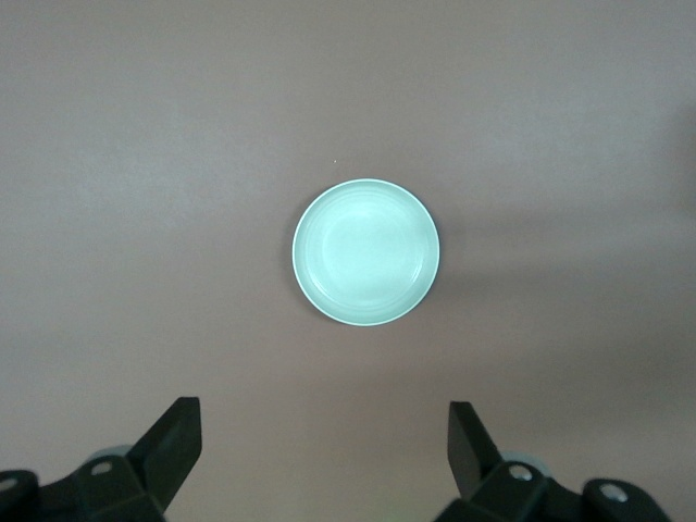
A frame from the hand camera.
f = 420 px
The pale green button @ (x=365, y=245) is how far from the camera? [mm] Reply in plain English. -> The estimated depth of the pale green button @ (x=365, y=245) from the camera is 535 mm.
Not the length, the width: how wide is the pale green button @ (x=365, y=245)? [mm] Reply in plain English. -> The width of the pale green button @ (x=365, y=245) is 180 mm.
